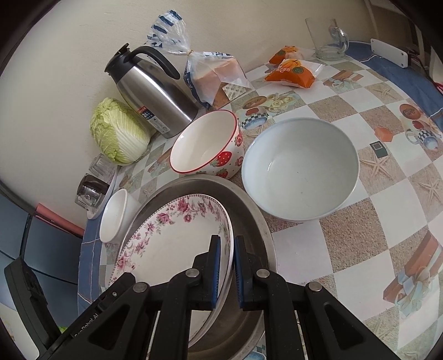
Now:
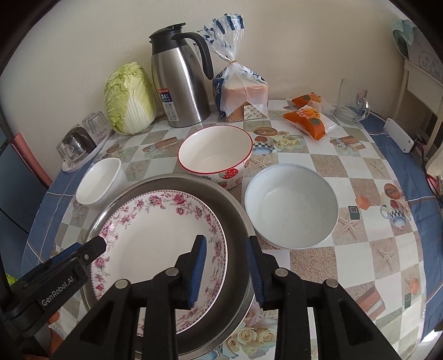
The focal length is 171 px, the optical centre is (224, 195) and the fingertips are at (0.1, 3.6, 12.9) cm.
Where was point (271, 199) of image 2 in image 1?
[277, 168]
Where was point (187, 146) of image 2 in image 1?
[178, 150]
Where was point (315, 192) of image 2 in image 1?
[324, 142]
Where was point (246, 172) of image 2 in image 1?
[244, 150]
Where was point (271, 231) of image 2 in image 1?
[287, 205]
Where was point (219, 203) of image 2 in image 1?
[220, 193]
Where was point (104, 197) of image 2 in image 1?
[120, 230]
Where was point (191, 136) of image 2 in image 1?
[178, 139]
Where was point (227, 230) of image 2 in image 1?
[234, 220]
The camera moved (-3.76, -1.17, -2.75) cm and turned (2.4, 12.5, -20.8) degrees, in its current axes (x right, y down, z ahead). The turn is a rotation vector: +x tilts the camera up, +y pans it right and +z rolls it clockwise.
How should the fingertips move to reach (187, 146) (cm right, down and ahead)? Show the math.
Same point in image 1: (178, 150)
Lens distortion: small
Corrected for the turn = (178, 150) rotated by (-2.4, -12.5, 20.8) degrees = (156, 133)
Disparity in x = 156 - 187 = -31 px
Pixels from centre = 156 - 224 = -68 px
Depth = (focal length * move right - pixels from centre * move ahead) / disparity = (171 * (-3.76) - (-68) * (-2.75)) / (-31) = (-642.96 - 187) / (-31) = -829.96 / (-31) = 26.8 cm
Right of the camera ~ -6.0 cm
Down from the camera ~ -8.0 cm
From the fingertips = (right, down, depth) - fingertips = (-6.0, -8.0, 26.8) - (0.1, 3.6, 12.9) = (-6.1, -11.6, 13.9) cm
Would closing now pinch that exact spot? no
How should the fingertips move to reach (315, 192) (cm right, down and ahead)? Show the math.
Same point in image 1: (324, 142)
Lens distortion: too large to triangulate
Depth ~ 20.2 cm
Right of the camera ~ 12.0 cm
Down from the camera ~ -0.4 cm
From the fingertips = (right, down, depth) - fingertips = (12.0, -0.4, 20.2) - (0.1, 3.6, 12.9) = (11.9, -4.0, 7.3) cm
Would closing now pinch that exact spot? no
